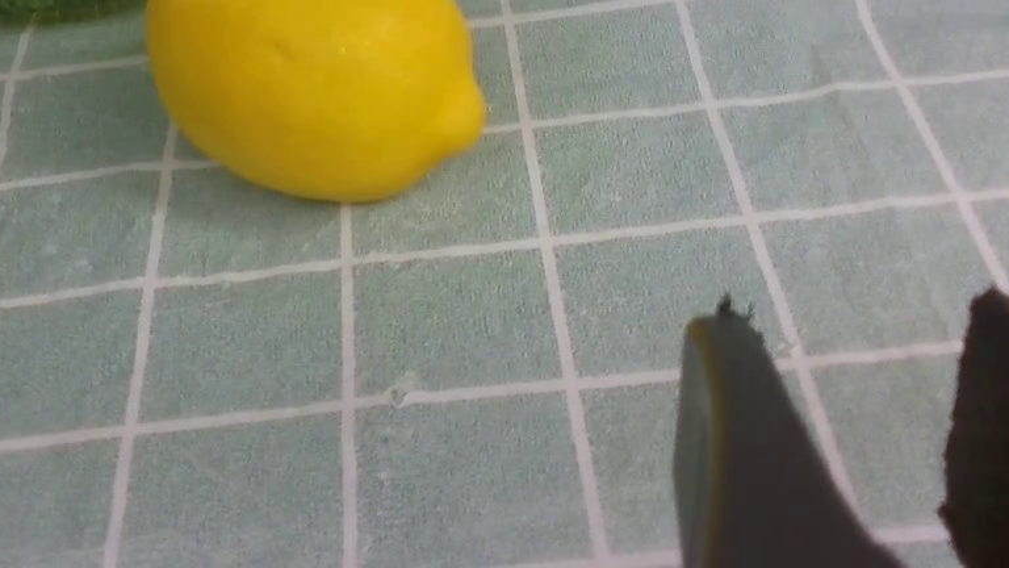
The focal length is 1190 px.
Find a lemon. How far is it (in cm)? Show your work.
Pixel: (306, 26)
Opposite edges: (158, 92), (467, 26)
Apparent size = √((467 − 158)² + (92 − 26)²) = 316 px
True size ≈ 7.6 cm
Distance = focal length × true size / apparent size = 1190 × 7.6 / 316 = 28.6 cm
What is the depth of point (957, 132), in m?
0.29
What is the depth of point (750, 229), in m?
0.28
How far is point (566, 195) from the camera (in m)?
0.30
